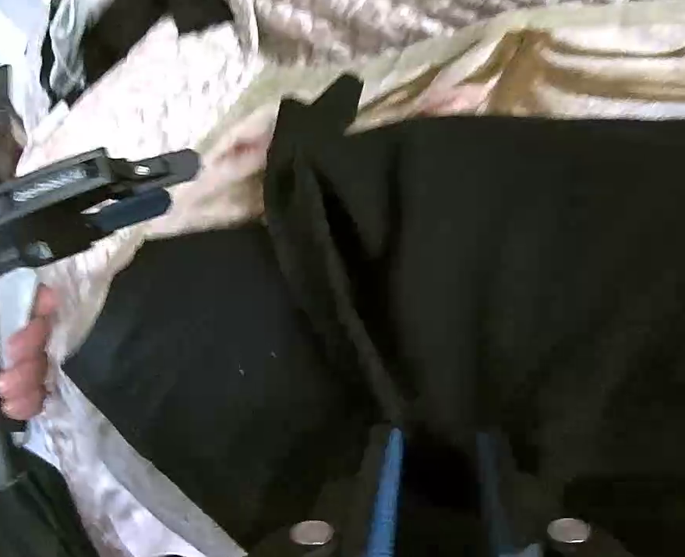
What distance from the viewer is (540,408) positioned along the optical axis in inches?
5.02

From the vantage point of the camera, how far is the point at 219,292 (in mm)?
307

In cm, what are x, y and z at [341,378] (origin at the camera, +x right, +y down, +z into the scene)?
(-0.1, 4.1, 19.6)

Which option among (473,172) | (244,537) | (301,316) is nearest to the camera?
(244,537)

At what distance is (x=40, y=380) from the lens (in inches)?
8.39

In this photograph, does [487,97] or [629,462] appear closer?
[629,462]

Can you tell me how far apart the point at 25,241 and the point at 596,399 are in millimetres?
302

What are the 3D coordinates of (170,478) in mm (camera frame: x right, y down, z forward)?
(-93, 99, 221)

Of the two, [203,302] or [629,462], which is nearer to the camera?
[629,462]

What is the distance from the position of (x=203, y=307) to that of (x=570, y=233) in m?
0.232

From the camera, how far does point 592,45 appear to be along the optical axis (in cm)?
29.0

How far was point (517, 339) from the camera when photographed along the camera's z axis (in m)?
0.143

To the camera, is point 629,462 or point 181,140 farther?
point 181,140

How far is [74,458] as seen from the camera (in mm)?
315

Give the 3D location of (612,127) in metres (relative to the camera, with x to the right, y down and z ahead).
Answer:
(0.117, -0.071, 0.183)

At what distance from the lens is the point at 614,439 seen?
0.110m

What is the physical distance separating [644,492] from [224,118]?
1.941 feet

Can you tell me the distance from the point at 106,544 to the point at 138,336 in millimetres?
153

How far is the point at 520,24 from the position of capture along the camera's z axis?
352mm

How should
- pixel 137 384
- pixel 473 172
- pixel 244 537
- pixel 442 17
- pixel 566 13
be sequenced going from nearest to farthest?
pixel 244 537, pixel 473 172, pixel 137 384, pixel 566 13, pixel 442 17

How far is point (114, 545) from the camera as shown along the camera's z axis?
9.50 inches

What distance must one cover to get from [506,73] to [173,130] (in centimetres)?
40.7

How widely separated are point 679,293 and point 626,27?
28.7 cm
